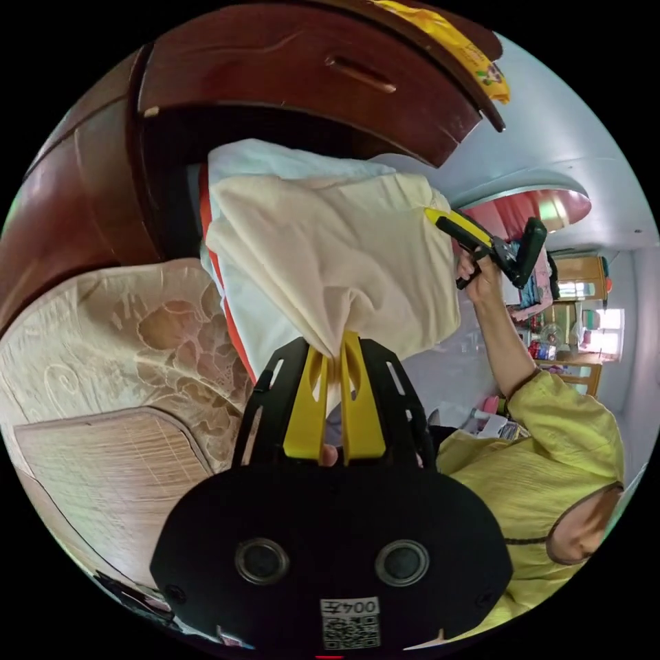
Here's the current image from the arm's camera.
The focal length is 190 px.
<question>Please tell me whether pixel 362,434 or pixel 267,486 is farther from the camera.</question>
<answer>Pixel 362,434</answer>
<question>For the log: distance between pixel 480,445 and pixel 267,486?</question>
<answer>Around 22.7 inches</answer>
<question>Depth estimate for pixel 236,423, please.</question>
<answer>Around 13.2 inches</answer>
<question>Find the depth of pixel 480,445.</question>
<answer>Around 14.8 inches</answer>
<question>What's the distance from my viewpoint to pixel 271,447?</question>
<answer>Around 2.4 inches</answer>
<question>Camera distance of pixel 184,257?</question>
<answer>Around 9.0 inches</answer>
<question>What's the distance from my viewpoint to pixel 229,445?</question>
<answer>Around 12.2 inches</answer>
